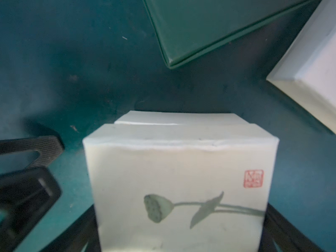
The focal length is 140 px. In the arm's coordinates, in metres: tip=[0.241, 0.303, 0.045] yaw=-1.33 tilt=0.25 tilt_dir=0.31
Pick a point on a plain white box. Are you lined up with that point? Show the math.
Plain white box: at (335, 76)
Going straight down, the gripper lands at: (177, 202)
Error right in the picture ~ 0.086 m
Error up in the picture ~ 0.076 m
Picture right, in the arm's axes = (cos(yaw), sin(yaw)) = (cos(-1.33), sin(-1.33)) = (0.238, -0.971)
Picture up, in the arm's axes = (-sin(yaw), cos(yaw)) = (0.971, 0.238)
Move = error right * picture right + error up * picture up = 0.086 * (0.238, -0.971) + 0.076 * (0.971, 0.238) = (0.094, -0.065) m
New position = tip + move = (0.241, 0.303) + (0.094, -0.065) = (0.335, 0.238) m
Length of the move = sqrt(0.094**2 + (-0.065)**2) = 0.114 m
Lined up (within 0.02 m)? 0.114 >= 0.02, so no
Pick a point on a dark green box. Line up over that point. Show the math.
Dark green box: at (215, 28)
Going straight down, the gripper lands at: (177, 202)
Error right in the picture ~ 0.019 m
Error up in the picture ~ 0.098 m
Picture right, in the arm's axes = (cos(yaw), sin(yaw)) = (cos(-1.33), sin(-1.33)) = (0.238, -0.971)
Picture up, in the arm's axes = (-sin(yaw), cos(yaw)) = (0.971, 0.238)
Move = error right * picture right + error up * picture up = 0.019 * (0.238, -0.971) + 0.098 * (0.971, 0.238) = (0.100, 0.005) m
New position = tip + move = (0.241, 0.303) + (0.100, 0.005) = (0.341, 0.308) m
Length of the move = sqrt(0.100**2 + 0.005**2) = 0.100 m
Already lined up (within 0.02 m)? 0.100 >= 0.02, so no
